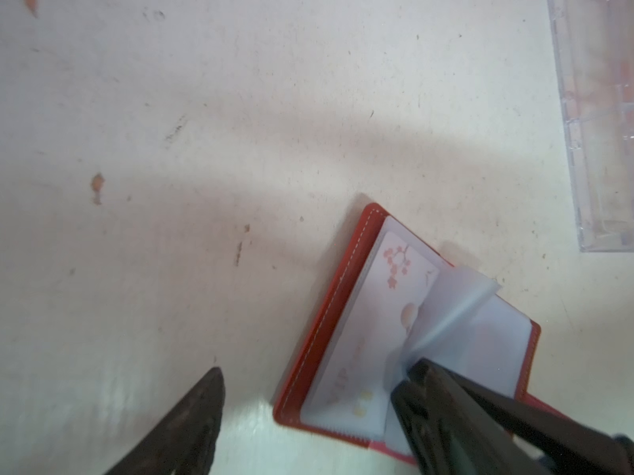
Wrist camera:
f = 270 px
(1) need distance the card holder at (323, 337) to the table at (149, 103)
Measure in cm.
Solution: Roughly 11.9 centimeters
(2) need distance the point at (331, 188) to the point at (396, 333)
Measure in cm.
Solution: Roughly 7.6 centimeters
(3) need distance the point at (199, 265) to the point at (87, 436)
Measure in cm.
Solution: Roughly 6.8 centimeters
